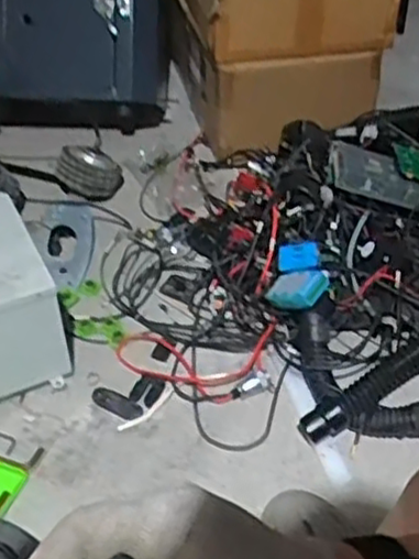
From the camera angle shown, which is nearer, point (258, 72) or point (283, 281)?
point (283, 281)

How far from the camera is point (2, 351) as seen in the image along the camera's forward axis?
110.8 centimetres

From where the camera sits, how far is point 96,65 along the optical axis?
1.527 meters

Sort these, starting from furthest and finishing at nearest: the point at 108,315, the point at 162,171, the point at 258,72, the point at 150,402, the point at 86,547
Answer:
the point at 162,171
the point at 258,72
the point at 108,315
the point at 150,402
the point at 86,547

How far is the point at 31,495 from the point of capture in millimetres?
1062

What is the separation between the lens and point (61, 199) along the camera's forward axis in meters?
1.458

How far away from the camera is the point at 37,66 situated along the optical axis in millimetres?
1548

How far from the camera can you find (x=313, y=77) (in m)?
1.466

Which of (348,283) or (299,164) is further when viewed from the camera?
(299,164)

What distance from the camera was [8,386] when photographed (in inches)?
45.76

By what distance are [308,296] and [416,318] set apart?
18.5cm

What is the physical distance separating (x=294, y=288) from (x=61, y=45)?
0.733m

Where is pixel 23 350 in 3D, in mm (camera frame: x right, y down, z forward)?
(-271, 104, 1121)

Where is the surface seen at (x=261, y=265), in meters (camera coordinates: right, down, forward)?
(0.090, -0.024, 1.299)

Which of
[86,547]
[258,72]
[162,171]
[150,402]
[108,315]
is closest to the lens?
[86,547]

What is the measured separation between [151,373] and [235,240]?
295 millimetres

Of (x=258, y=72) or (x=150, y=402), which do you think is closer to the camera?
(x=150, y=402)

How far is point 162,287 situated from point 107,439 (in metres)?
0.311

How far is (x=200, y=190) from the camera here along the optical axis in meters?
1.502

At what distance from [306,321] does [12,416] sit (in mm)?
464

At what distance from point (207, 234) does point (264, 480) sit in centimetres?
48.2

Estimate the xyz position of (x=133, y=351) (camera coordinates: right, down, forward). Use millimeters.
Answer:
(-122, 116, 1227)

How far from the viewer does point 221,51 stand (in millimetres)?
1418
